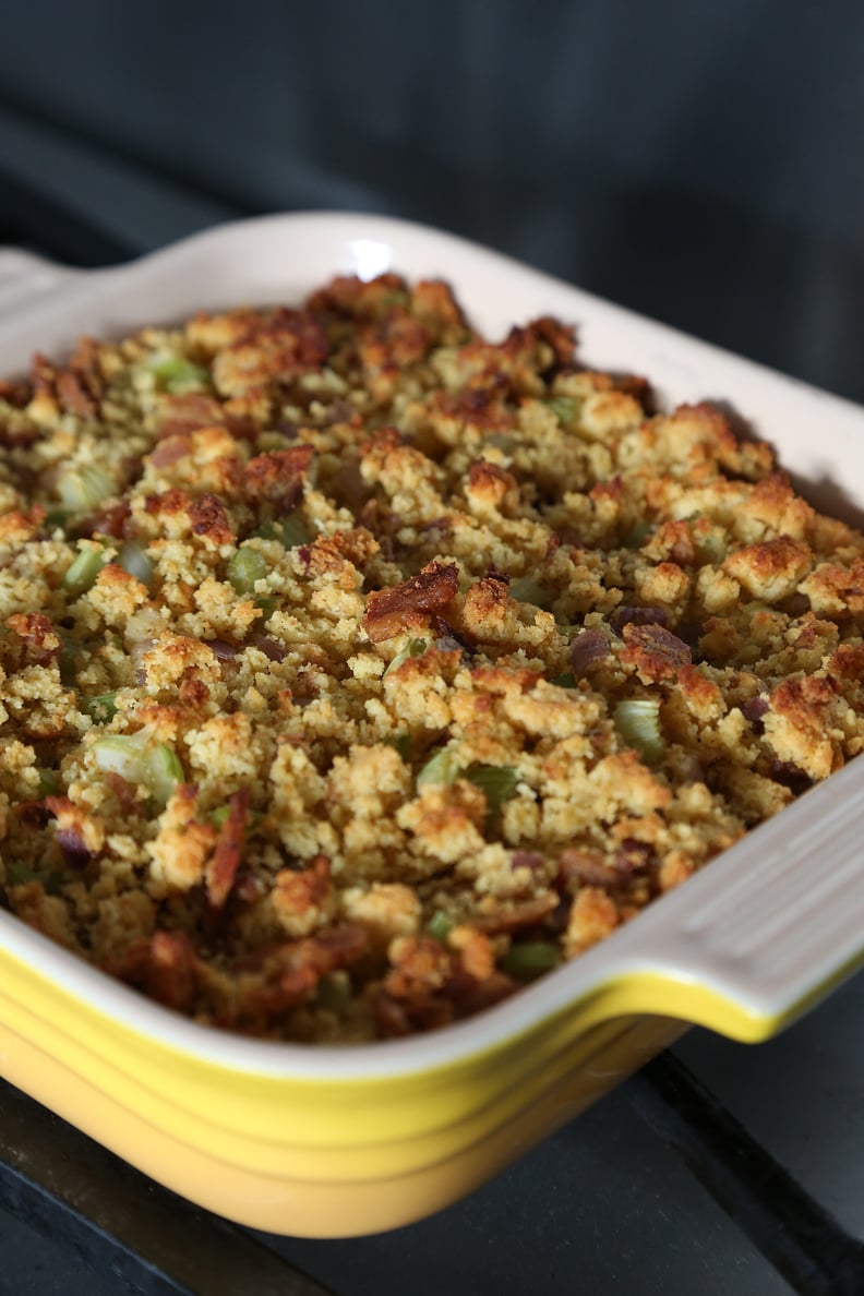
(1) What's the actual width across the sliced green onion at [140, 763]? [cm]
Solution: 1.2 centimetres
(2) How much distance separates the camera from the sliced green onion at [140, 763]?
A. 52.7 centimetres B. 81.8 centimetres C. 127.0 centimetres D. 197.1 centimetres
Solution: A
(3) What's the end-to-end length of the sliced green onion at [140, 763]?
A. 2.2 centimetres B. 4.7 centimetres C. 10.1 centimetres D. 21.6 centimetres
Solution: A
